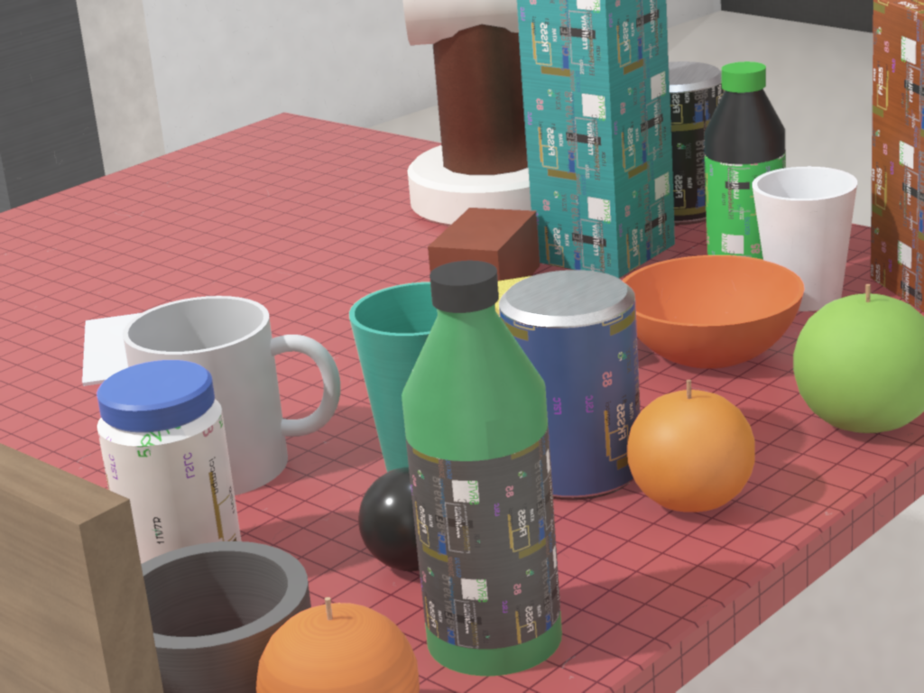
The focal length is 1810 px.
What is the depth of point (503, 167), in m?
1.413
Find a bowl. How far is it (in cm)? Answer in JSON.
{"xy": [714, 302], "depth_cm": 119.4}
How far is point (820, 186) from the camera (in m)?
1.225
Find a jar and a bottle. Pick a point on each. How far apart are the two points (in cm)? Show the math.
Jar: pixel (168, 455), depth ~ 89.6 cm
Bottle: pixel (481, 485), depth ~ 80.5 cm
Difference in the image plane ~ 15.4 cm
Depth difference = 89.6 - 80.5 = 9.1 cm
Total distance = sqrt(difference in the image plane**2 + depth difference**2) = sqrt(15.4**2 + 9.1**2) = 17.9 cm
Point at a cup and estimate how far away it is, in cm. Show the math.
Location: (808, 226)
Opposite edges: (804, 167), (804, 310)
Apparent size = 310 - 167 = 143 px
True size ~ 10.0 cm
Distance = focal length * true size / apparent size = 1810 * 10.0 / 143 = 126.6 cm
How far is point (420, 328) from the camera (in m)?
1.047
